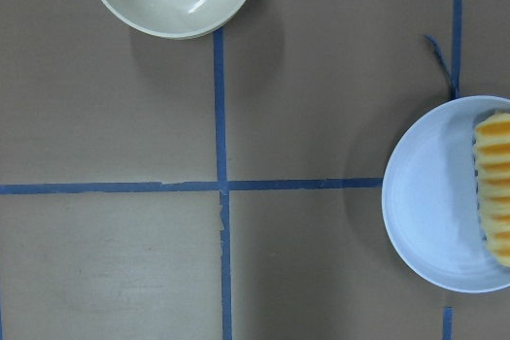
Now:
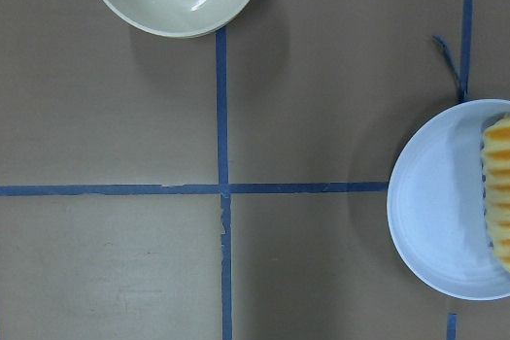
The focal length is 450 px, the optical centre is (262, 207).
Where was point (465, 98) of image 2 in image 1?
[457, 95]
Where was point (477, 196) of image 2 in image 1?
[470, 191]
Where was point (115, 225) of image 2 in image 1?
[116, 222]
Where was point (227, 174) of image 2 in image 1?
[226, 171]
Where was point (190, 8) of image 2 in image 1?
[188, 10]
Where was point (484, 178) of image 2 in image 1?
[476, 172]
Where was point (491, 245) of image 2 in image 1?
[484, 238]
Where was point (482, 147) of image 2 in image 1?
[474, 142]
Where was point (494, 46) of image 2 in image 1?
[485, 44]
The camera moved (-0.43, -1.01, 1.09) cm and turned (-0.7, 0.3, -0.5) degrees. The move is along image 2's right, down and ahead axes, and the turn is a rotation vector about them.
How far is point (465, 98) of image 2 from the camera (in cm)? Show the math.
In image 1: (457, 95)
Lens distortion: small
Corrected for the turn = (457, 95) rotated by (0.7, -0.3, 0.5) degrees = (456, 91)
Parallax in x = 456 - 465 = -9 px, too small to triangulate
Depth by eye ≈ 45.8 cm
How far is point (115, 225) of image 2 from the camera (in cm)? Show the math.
In image 1: (116, 222)
Lens distortion: small
Corrected for the turn = (116, 222) rotated by (0.7, -0.3, 0.5) degrees = (113, 215)
Parallax in y = 215 - 225 = -10 px
Pixels from centre = 215 - 207 = 8 px
Depth = (focal length * move down - pixels from centre * move ahead) / parallax = (450 * (-1.01) - 8 * 1.09) / (-10) = (-454.5 - 8.72) / (-10) = -463.22 / (-10) = 46.3 cm
